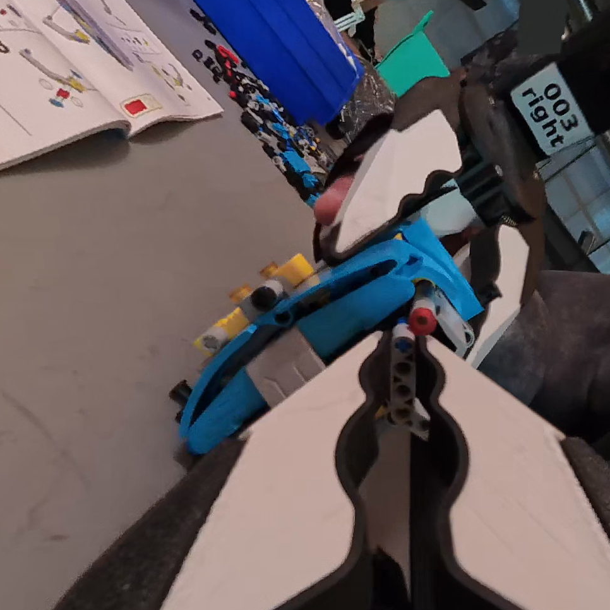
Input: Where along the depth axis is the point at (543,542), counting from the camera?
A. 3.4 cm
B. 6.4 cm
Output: B
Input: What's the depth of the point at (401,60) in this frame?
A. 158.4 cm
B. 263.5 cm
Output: A
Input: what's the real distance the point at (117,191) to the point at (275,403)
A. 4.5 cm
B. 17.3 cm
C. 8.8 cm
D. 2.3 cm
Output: B
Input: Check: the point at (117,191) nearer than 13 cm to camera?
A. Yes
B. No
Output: B
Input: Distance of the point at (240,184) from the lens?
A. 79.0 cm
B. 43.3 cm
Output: B
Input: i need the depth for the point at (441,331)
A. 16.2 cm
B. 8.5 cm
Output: A
